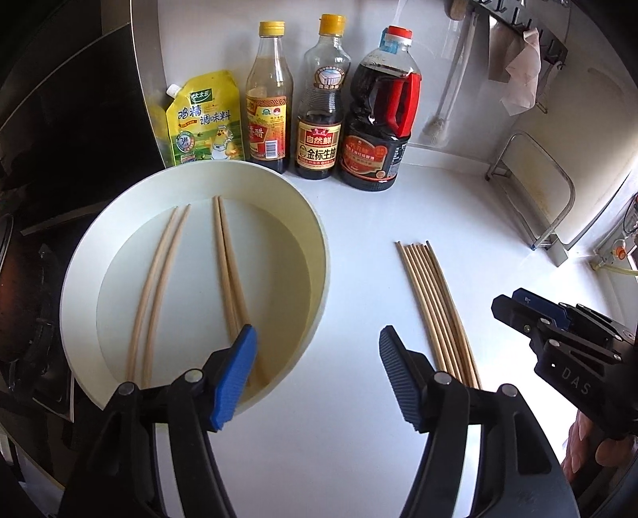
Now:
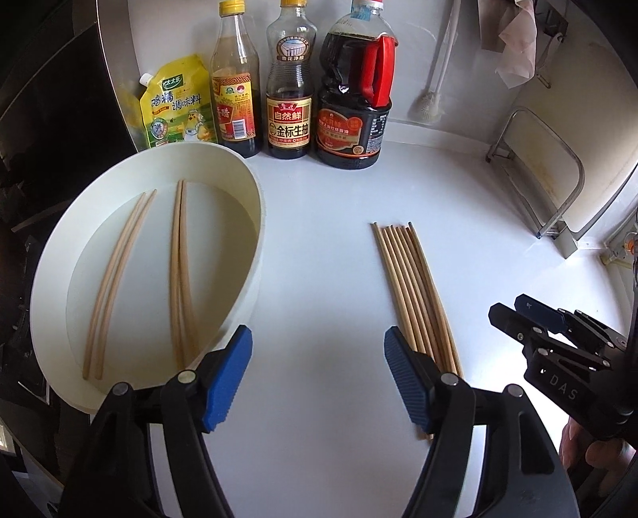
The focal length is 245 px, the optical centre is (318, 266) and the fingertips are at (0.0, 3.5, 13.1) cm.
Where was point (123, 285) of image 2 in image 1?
[167, 299]
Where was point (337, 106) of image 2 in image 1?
[364, 134]
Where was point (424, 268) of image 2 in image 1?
[442, 283]
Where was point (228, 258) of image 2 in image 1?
[279, 275]
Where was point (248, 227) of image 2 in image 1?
[294, 247]
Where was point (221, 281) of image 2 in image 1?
[276, 297]
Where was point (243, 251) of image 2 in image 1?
[294, 270]
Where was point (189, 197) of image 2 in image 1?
[228, 214]
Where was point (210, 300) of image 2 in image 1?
[269, 319]
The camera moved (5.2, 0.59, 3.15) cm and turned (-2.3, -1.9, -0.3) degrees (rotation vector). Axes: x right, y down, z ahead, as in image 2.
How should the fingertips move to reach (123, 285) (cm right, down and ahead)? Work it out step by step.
In image 1: (167, 299)
Lens distortion: too large to triangulate
Depth ~ 19.4 cm
Right of the camera ~ -20.3 cm
Down from the camera ~ 1.9 cm
Offset = (right, down, depth) - fingertips = (-20.3, 1.9, 19.4) - (0.0, 3.5, 13.1) = (-20.3, -1.6, 6.3) cm
Between the fingers? no
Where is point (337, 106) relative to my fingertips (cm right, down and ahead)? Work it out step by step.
In image 1: (364, 134)
Lens distortion: too large to triangulate
Depth ~ 25.3 cm
Right of the camera ~ 2.3 cm
Down from the camera ~ -19.6 cm
Offset = (right, down, depth) - fingertips = (2.3, -19.6, 25.3) - (0.0, 3.5, 13.1) = (2.3, -23.1, 12.2) cm
Between the fingers? no
